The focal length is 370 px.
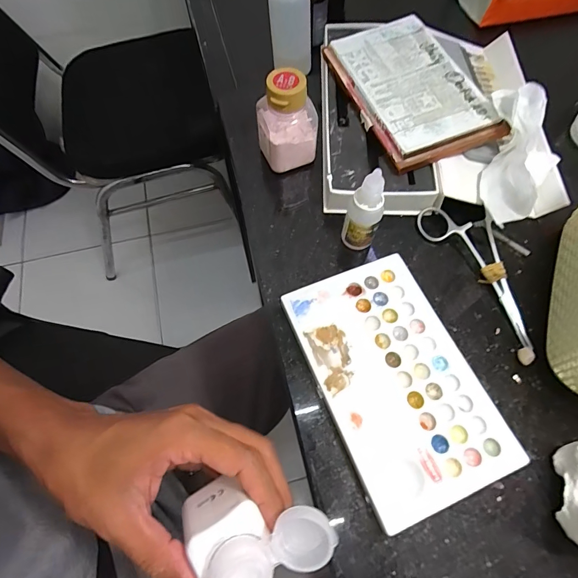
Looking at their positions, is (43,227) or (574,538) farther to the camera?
(43,227)

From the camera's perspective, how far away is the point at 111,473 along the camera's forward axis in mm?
197

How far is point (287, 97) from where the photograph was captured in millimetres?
259

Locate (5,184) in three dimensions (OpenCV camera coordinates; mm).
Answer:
(-892, -330, 1157)

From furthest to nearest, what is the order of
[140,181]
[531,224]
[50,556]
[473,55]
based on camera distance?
[140,181]
[473,55]
[531,224]
[50,556]

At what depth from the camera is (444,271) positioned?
280 mm

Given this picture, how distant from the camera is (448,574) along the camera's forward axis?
0.201 m

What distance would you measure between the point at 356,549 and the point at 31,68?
1.295 metres

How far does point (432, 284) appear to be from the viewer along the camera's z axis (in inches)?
10.82

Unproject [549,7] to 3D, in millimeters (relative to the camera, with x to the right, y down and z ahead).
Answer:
(353, -382, 498)

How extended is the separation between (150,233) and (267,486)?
1.131 meters

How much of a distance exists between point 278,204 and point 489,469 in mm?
236

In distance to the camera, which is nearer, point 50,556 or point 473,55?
point 50,556

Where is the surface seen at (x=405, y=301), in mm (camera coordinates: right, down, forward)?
(81, 9, 257)

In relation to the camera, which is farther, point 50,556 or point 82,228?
point 82,228

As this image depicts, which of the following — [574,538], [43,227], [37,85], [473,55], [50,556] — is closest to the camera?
[574,538]

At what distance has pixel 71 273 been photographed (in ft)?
3.991

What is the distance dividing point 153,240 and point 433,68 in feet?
3.466

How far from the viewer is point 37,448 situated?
0.216 metres

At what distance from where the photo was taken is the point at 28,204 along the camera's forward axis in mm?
1235

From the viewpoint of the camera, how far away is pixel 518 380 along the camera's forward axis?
24.4 cm

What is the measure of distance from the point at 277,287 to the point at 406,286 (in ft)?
0.308

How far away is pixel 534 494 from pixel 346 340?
13.9 centimetres
